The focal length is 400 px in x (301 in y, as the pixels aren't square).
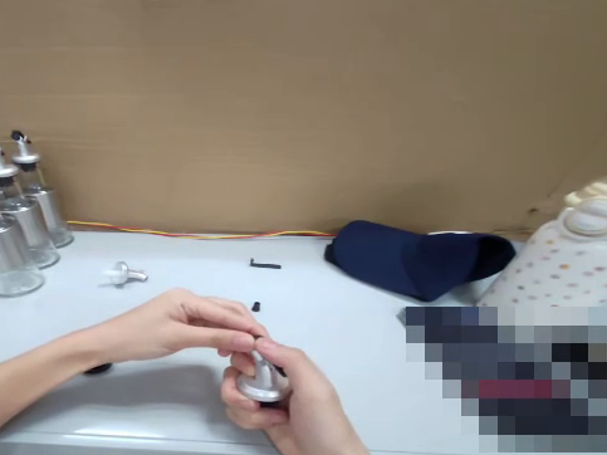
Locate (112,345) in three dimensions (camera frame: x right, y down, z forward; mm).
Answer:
(-118, 99, 221)

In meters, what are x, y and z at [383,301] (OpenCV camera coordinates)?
(0.077, 0.103, 0.450)

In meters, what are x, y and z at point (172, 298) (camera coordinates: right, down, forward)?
(-0.083, 0.060, 0.244)

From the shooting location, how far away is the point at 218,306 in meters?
0.250

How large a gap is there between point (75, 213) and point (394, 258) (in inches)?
16.33

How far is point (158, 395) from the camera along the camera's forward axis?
25.9 centimetres

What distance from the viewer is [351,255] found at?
0.507 metres

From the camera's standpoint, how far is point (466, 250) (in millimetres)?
468

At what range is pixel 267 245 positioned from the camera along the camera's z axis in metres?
0.546

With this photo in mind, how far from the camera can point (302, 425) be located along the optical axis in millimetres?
217

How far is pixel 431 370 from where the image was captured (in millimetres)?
405

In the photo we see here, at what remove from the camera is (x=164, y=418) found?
243mm

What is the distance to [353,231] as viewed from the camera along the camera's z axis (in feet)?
1.734

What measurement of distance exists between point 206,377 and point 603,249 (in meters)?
0.326
